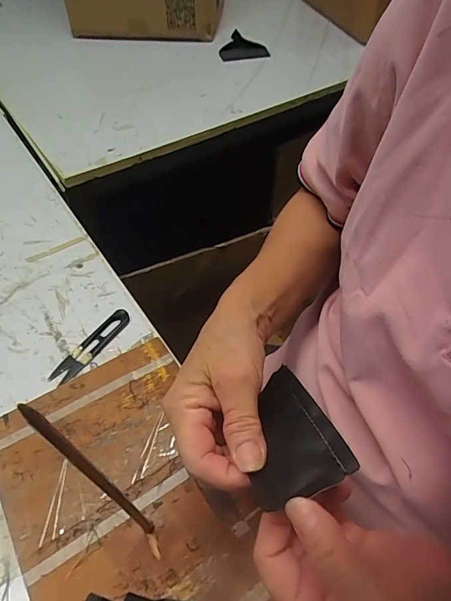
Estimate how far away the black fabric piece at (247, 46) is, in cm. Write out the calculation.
Edges: (218, 53), (270, 54)
Real span ≈ 11.2 cm
Span in the image = √((270 − 218)² + (54 − 53)²) = 52 px
Focal length ≈ 400 px
Depth = focal length × real span / span in the image = 400 × 11.2 / 52 = 86.2 cm
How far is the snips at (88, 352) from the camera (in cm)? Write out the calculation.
Edges: (50, 381), (125, 310)
Real span ≈ 10.8 cm
Span in the image = √((125 − 50)² + (381 − 310)²) = 103 px
Depth = focal length × real span / span in the image = 400 × 10.8 / 103 = 41.9 cm
